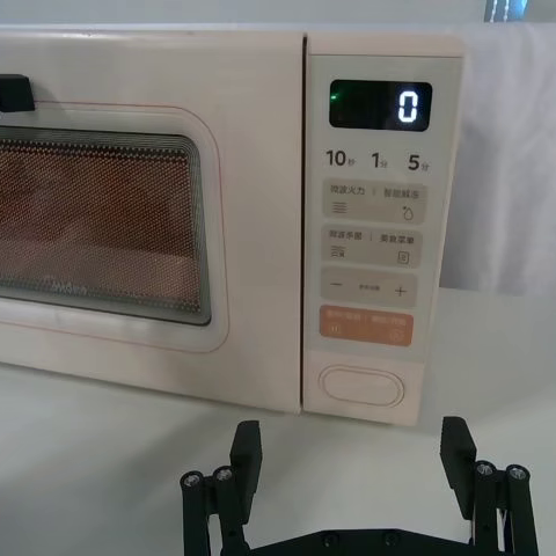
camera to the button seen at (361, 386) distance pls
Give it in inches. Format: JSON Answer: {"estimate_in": 12.0}
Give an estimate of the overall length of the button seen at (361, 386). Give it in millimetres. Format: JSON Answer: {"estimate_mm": 57}
